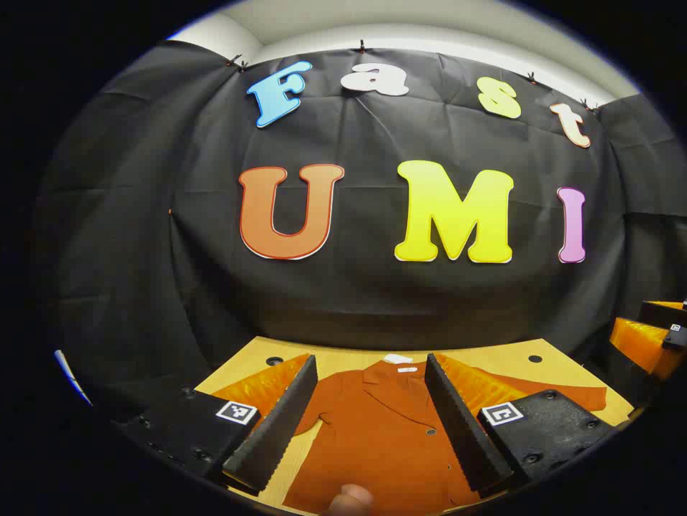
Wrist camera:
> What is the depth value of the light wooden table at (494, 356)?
56.4 cm.
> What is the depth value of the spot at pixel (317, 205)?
60.5 cm.
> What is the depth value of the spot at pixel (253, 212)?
63.3 cm.
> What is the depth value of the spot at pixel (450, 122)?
52.7 cm.
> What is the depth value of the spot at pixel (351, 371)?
57.2 cm.
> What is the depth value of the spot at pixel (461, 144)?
52.3 cm.
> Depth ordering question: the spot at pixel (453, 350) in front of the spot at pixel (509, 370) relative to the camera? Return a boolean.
False
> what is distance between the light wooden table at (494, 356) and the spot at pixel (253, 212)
91.5 cm.
